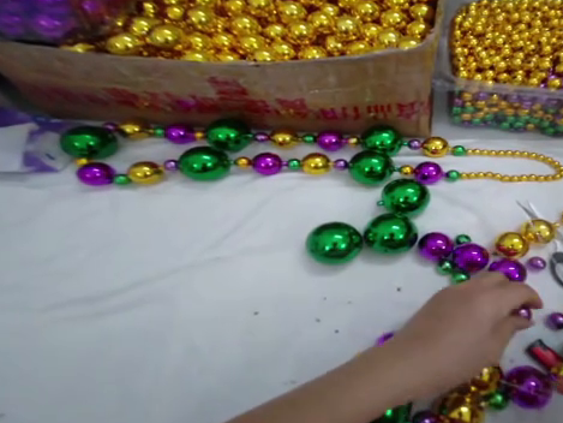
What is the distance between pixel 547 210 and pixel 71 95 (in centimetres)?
64.5

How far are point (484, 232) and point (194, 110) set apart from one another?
1.390 feet

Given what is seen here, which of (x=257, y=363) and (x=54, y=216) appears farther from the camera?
(x=54, y=216)

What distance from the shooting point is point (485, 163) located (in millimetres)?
456

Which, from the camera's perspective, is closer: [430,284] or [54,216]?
[430,284]

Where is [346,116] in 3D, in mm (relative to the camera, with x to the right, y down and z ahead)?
(79, -158, 472)

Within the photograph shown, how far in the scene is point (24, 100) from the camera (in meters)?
0.667

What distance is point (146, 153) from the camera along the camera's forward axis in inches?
23.63

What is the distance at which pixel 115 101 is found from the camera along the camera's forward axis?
57.0 cm

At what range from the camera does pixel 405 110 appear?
0.443m

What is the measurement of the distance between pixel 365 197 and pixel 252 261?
0.154m

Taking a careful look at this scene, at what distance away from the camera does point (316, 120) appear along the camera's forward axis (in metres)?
0.507

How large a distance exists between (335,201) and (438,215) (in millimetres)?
126

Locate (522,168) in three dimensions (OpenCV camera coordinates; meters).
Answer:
(0.311, -0.069, 0.438)

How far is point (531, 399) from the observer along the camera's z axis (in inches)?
11.72

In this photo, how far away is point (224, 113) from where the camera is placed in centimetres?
53.3

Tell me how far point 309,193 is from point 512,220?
0.248m

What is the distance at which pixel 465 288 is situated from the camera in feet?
0.943

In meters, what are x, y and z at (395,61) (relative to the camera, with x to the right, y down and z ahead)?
(0.113, -0.209, 0.366)

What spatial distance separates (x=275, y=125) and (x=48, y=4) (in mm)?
260
